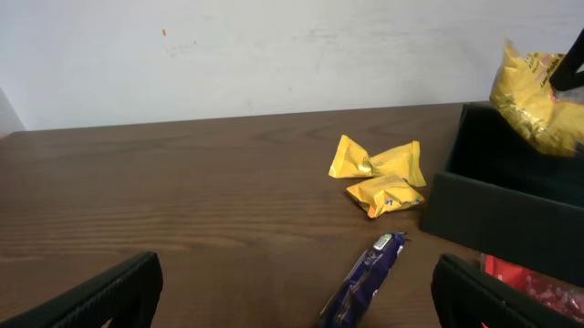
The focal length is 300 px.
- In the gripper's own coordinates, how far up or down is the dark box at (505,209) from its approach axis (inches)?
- 2.7 in down
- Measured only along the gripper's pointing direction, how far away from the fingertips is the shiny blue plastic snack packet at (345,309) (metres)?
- 0.076 m
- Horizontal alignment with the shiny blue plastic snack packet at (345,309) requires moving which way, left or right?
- right
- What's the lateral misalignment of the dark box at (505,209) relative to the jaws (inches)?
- 7.0 in to the right
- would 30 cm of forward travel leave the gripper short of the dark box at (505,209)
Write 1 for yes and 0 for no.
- 0
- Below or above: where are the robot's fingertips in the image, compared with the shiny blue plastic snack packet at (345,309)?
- above
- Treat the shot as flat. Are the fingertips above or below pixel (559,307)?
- above
